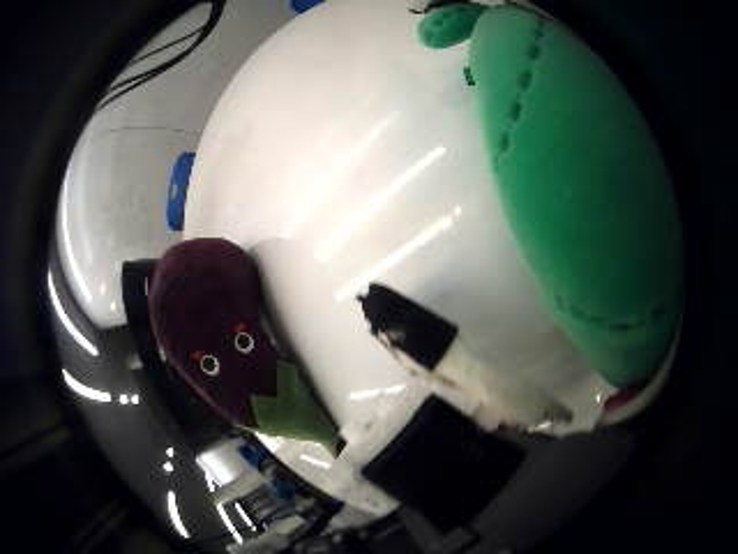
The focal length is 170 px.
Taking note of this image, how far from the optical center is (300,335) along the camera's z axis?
4.47 inches

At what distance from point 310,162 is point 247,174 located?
0.099m

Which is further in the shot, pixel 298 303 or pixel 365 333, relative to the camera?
pixel 298 303

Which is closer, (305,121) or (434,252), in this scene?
(434,252)

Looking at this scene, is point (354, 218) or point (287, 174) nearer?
point (354, 218)

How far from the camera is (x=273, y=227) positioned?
0.384 feet

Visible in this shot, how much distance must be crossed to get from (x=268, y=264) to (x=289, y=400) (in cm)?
9.9

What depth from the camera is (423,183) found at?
0.065m

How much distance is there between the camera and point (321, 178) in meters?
0.090

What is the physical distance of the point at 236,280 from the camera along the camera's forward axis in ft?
0.329

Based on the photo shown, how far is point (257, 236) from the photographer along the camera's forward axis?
0.130 m

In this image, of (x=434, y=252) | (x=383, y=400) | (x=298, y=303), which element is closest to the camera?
(x=434, y=252)

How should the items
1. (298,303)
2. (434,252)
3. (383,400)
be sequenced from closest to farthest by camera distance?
(434,252) → (383,400) → (298,303)

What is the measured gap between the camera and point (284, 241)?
0.364ft

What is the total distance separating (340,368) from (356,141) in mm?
131

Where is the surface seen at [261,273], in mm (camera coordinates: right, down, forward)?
(-87, 0, 131)

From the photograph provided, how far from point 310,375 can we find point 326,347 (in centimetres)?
3.6

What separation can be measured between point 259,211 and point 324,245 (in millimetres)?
82

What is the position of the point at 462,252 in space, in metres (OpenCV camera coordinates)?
(0.037, -0.008, 0.061)

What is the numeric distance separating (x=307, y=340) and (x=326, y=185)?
99mm

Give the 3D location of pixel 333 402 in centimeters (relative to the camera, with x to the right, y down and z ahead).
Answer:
(-2.4, 9.5, 10.8)

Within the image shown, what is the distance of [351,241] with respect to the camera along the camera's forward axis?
8.5 cm

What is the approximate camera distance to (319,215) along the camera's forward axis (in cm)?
9.3
